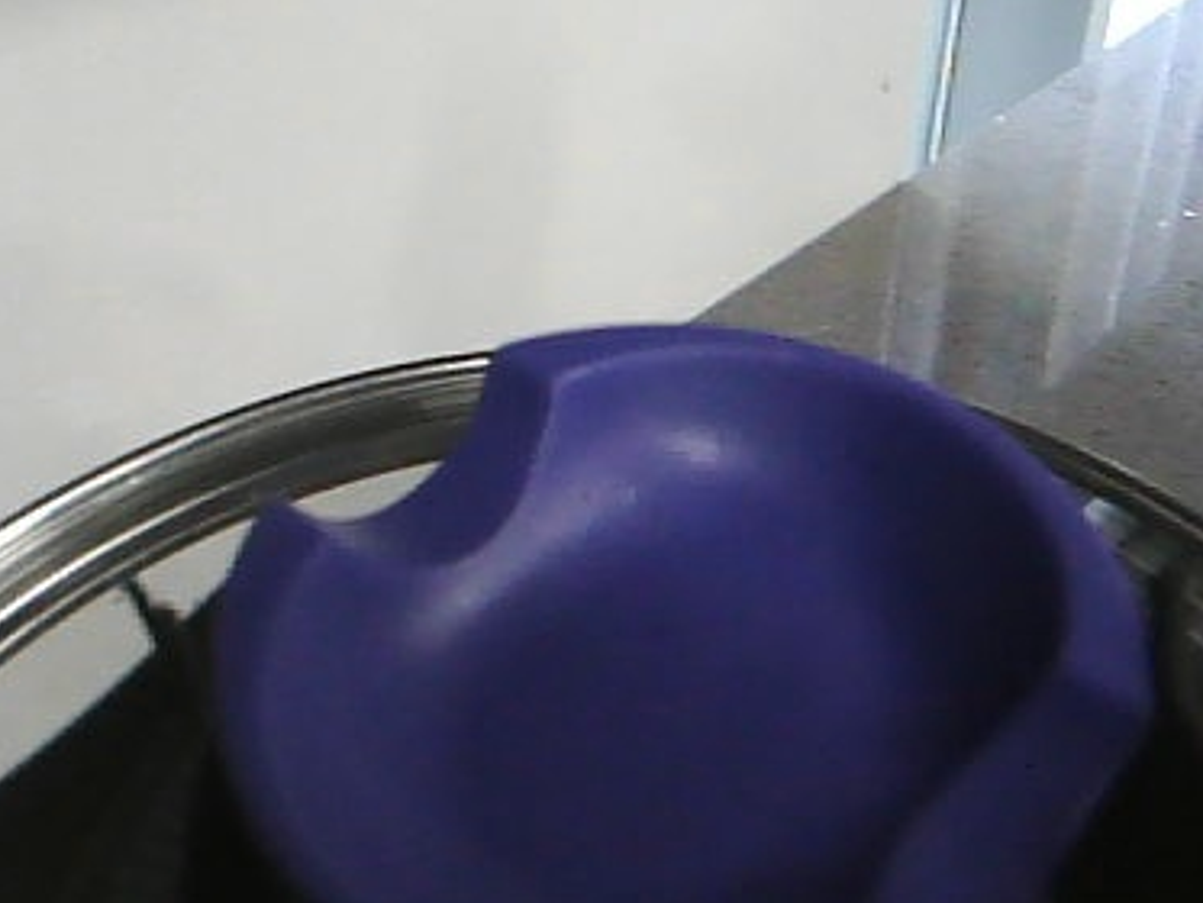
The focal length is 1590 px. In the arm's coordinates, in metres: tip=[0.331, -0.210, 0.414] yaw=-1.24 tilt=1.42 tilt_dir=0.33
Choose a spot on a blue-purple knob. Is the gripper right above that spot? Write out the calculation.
Blue-purple knob: pixel (656, 688)
Where the gripper would land: (686, 687)
Gap right in the image ≈ -0.002 m
Gap up in the image ≈ -0.007 m
Image right, in the arm's axes = (cos(yaw), sin(yaw)) = (cos(-1.24), sin(-1.24)) = (0.325, -0.946)
Image up, in the arm's axes = (-sin(yaw), cos(yaw)) = (0.946, 0.325)
Move = gap right × image right + gap up × image up = -0.002 × (0.325, -0.946) + (-0.007) × (0.946, 0.325) = (-0.007, 0.000) m
Target = tip + move = (0.331, -0.210) + (-0.007, 0.000) = (0.324, -0.210) m
Length of the move = √((-0.007)² + 0.000²) = 0.007 m
Lined up (within 0.02 m)? 0.007 < 0.02, so yes
